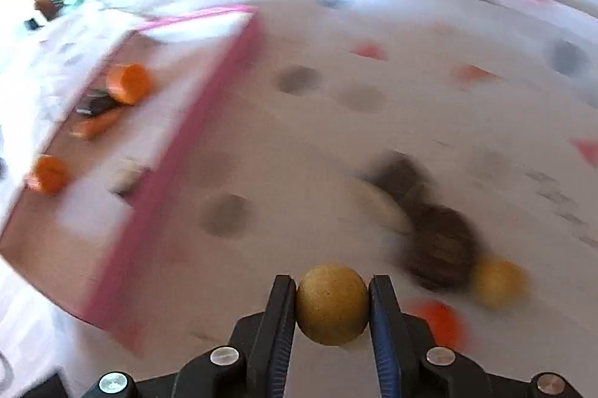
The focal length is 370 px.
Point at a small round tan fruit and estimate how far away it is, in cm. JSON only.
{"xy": [332, 304], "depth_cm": 10.8}
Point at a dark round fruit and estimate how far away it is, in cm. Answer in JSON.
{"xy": [443, 246], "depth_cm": 17.4}
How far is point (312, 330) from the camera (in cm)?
10.9
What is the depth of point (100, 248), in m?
0.238
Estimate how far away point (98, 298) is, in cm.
19.2
